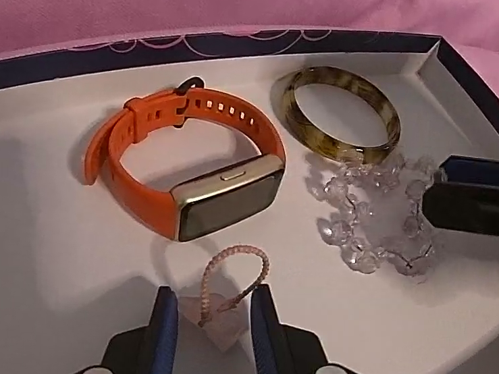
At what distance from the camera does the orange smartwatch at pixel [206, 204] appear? The orange smartwatch at pixel [206, 204] sits about 132 millimetres away.
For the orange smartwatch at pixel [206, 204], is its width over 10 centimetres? no
